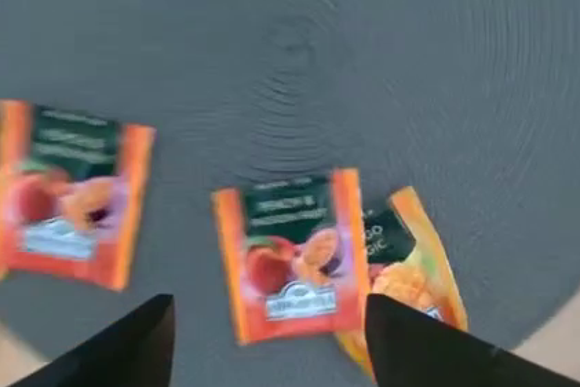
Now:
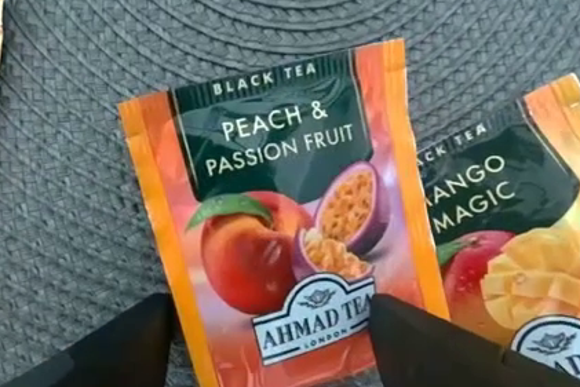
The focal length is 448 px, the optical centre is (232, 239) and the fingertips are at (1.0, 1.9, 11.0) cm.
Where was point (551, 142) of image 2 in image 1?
[404, 220]
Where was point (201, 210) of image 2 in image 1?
[247, 242]
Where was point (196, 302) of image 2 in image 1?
[240, 285]
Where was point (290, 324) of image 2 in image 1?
[284, 302]
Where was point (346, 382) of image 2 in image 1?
[315, 334]
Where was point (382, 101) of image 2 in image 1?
[345, 200]
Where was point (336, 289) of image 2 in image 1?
[310, 289]
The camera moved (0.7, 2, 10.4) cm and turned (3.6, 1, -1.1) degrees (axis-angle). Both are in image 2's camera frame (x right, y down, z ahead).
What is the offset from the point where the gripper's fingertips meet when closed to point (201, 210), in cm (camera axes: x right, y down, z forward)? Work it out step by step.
Same point in image 1: (247, 242)
Lens distortion: small
Without the rotation = (247, 242) rotated by (-3.6, -1, 1.1) degrees = (239, 270)
Shift in y = 270 − 210 = 60 px
Pixels from centre = 270 − 239 = 31 px
Depth = (focal length × move down − pixels from centre × move ahead) ÷ shift = (448 × 2 − 31 × 10.4) ÷ 60 = (896 − 322.4) ÷ 60 = 573.6 ÷ 60 = 9.6 cm
Right of the camera = (x − centre x) × depth ÷ focal length = (201 − 232) × 9.6 ÷ 448 = -0.7 cm
Down from the camera = (y − centre y) × depth ÷ focal length = (210 − 239) × 9.6 ÷ 448 = -0.6 cm
From the fingertips = (right, down, depth) − fingertips = (-0.7, -0.6, 9.6) − (1.0, 1.9, 11.0) = (-1.7, -2.5, -1.4) cm
Would closing now pinch that exact spot? no
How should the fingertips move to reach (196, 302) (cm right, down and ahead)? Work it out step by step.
Same point in image 1: (240, 285)
Lens distortion: small
Without the rotation = (240, 285) rotated by (-3.6, -1, 1.1) degrees = (231, 314)
Shift in x = 231 − 196 = 35 px
Pixels from centre = 231 − 232 = -1 px
Depth = (focal length × move right − pixels from centre × move ahead) ÷ shift = (448 × 0.7 − (-1) × 10.4) ÷ 35 = (313.6 − (-10.4)) ÷ 35 = 324 ÷ 35 = 9.3 cm
Right of the camera = (x − centre x) × depth ÷ focal length = (196 − 232) × 9.3 ÷ 448 = -0.7 cm
Down from the camera = (y − centre y) × depth ÷ focal length = (302 − 239) × 9.3 ÷ 448 = 1.3 cm
From the fingertips = (right, down, depth) − fingertips = (-0.7, 1.3, 9.3) − (1.0, 1.9, 11.0) = (-1.7, -0.6, -1.7) cm
Would closing now pinch that exact spot? maybe
